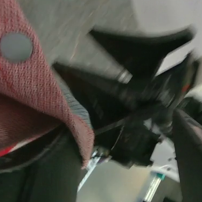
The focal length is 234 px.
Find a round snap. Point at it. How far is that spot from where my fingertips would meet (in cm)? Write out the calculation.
Where the fingertips would meet: at (128, 112), depth: about 14.9 cm
Round snap: at (15, 47), depth: about 9.7 cm
Ahead = object depth - fingertip depth = 9.7 - 14.9 = -5.2 cm
Right of the fingertips: about -4.7 cm
Down from the fingertips: about -3.4 cm
Total distance = sqrt(ahead^2 + right^2 + down^2) = sqrt((-5.2)^2 + (-4.7)^2 + (-3.4)^2) = 7.8 cm
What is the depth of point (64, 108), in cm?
11.0
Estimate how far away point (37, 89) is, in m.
0.10
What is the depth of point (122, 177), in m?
0.70
